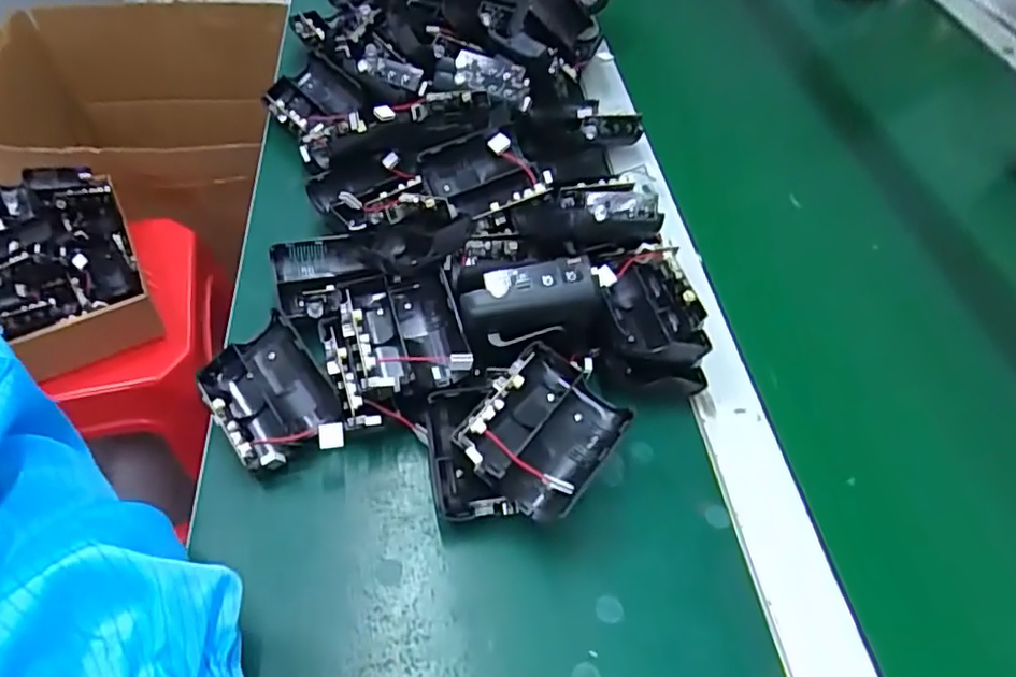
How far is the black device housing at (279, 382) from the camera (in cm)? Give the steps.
Edges: (229, 345), (301, 445)
Actual size ≈ 7.4 cm
Size in the image = √((301 - 229)² + (445 - 345)²) = 123 px
Focal length ≈ 660 px
Depth = focal length · actual size / size in the image = 660 · 7.4 / 123 = 39.7 cm
